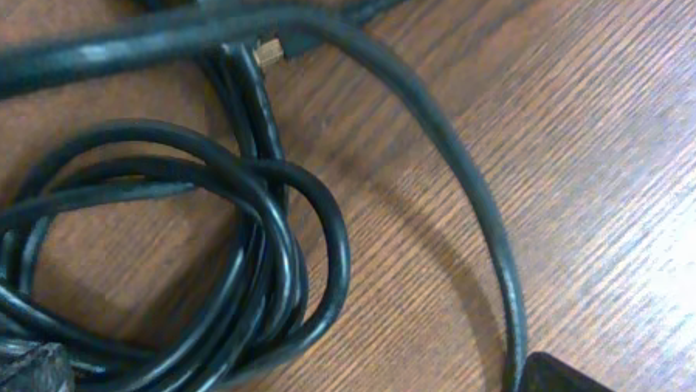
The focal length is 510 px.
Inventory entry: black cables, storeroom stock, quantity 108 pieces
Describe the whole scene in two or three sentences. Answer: Black cable lies on a brown surface with a wood grain pattern. Part of it is looped into a bundle on the left, while one length curves across the middle. Bright light reflects off the surface on the right, and dark parts show at the bottom edge.
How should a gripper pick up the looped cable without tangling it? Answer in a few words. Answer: Grip several loops together and lift slowly.
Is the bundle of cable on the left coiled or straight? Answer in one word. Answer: Coiled
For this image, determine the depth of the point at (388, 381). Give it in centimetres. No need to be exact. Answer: approximately 15 cm
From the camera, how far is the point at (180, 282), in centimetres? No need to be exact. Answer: approximately 15 cm
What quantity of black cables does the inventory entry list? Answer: The entry lists 108 pieces.
